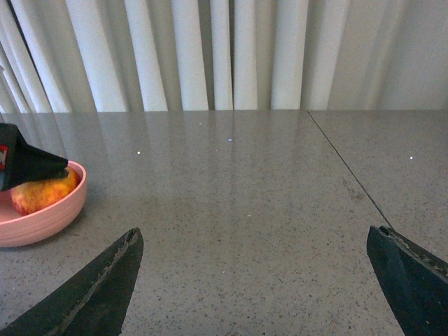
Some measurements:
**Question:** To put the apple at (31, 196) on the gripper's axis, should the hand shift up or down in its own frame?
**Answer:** down

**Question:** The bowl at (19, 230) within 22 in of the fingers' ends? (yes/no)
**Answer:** yes

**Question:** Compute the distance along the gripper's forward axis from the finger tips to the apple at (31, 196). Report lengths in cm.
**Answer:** 17.1 cm

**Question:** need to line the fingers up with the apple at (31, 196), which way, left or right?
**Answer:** left

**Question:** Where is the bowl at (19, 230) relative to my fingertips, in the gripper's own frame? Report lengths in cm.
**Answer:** left: 20.9 cm; down: 11.6 cm; forward: 12.8 cm

